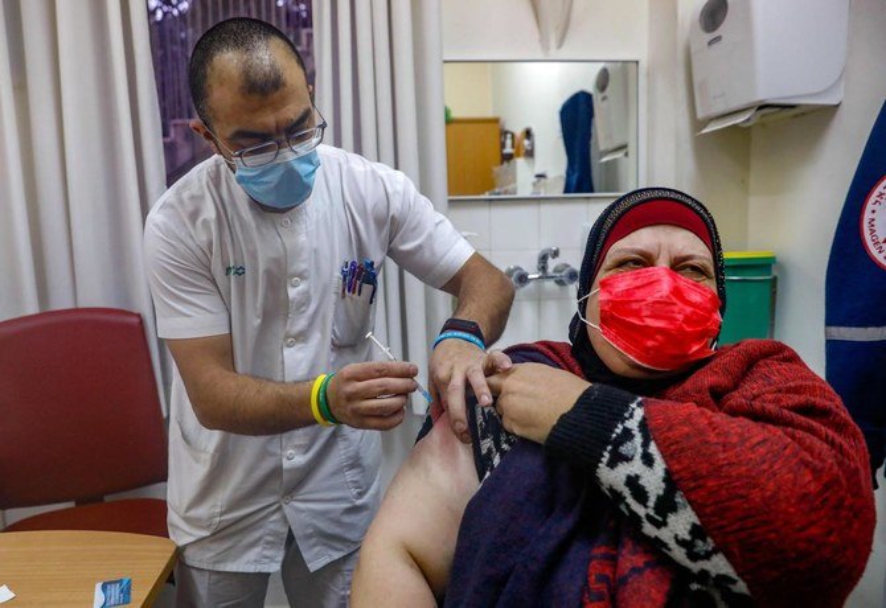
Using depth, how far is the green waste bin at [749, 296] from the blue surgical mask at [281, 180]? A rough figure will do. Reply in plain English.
As the crow flies, the green waste bin at [749, 296] to the blue surgical mask at [281, 180] is 3 feet.

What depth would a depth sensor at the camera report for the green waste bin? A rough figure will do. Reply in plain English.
The camera depth at the green waste bin is 5 feet.

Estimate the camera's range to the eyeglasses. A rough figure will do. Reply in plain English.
The eyeglasses sit 3 feet from the camera.

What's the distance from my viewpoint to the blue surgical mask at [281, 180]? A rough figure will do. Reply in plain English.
The distance between the camera and the blue surgical mask at [281, 180] comes out to 3 feet.

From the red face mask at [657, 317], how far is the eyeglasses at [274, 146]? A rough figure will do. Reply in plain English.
Measured in 3D, the distance from the red face mask at [657, 317] to the eyeglasses at [274, 146] is 2 feet.

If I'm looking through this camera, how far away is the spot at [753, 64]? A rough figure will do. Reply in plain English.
From the lens, the spot at [753, 64] is about 4 feet away.

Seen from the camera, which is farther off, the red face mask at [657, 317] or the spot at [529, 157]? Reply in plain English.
Between the red face mask at [657, 317] and the spot at [529, 157], the more distant from the lens is the spot at [529, 157].

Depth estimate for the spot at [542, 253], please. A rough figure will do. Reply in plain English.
Judging by eye, the spot at [542, 253] is 5 feet from the camera.

